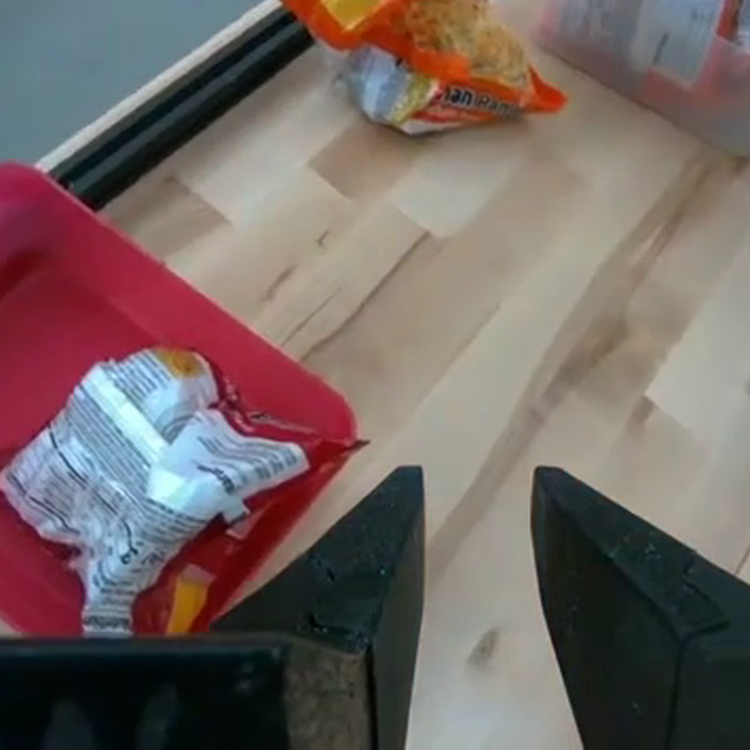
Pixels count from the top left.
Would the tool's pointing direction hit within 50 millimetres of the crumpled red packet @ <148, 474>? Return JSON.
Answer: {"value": false}
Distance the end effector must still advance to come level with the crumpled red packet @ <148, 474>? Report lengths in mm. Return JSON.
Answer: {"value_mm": 104}
